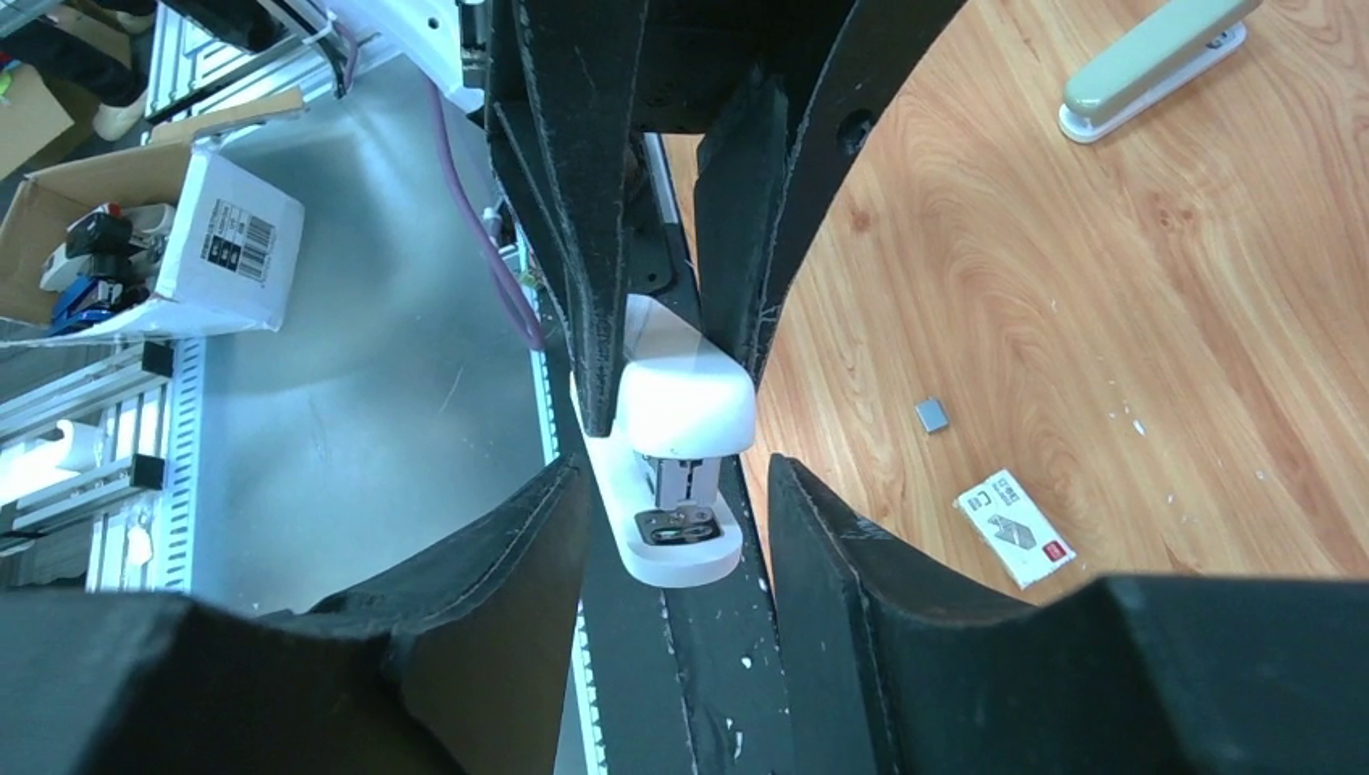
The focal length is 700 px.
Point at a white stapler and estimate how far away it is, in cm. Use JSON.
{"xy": [686, 394], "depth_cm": 14.3}
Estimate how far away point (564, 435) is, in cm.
47.6
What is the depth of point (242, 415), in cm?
59.6
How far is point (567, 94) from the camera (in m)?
0.112
